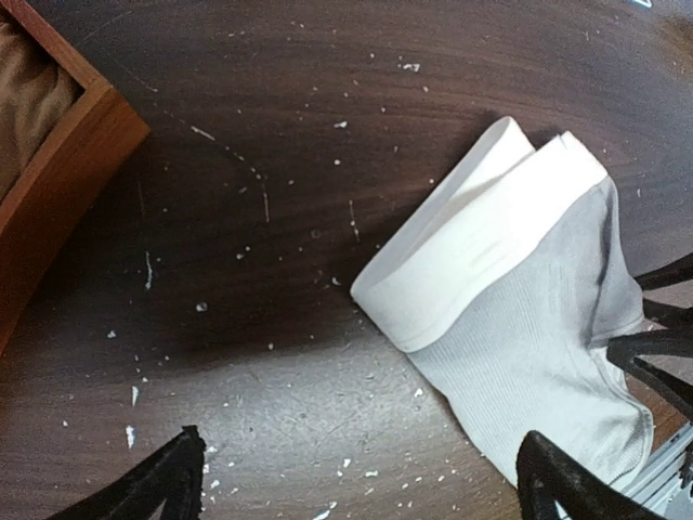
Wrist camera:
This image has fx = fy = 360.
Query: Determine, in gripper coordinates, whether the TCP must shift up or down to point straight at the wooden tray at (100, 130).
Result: up
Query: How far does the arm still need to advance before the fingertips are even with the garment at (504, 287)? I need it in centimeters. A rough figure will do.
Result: ~9 cm
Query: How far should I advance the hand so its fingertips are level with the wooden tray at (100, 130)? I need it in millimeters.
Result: ~45 mm
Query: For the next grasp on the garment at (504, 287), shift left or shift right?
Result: right
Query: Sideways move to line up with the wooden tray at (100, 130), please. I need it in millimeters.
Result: 91 mm to the left
